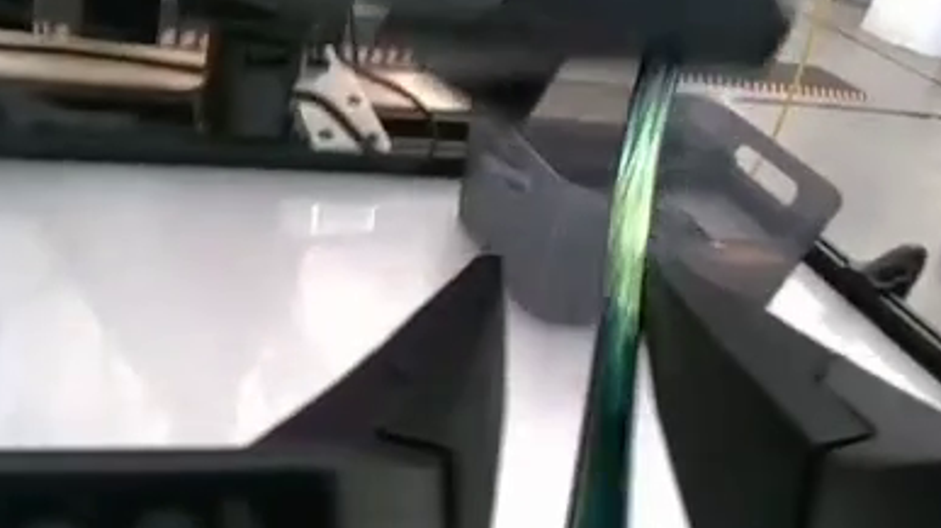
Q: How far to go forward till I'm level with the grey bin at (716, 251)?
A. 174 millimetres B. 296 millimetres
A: B
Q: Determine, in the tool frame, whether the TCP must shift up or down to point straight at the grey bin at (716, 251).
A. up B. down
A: B
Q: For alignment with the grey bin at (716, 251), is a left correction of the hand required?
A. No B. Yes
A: A
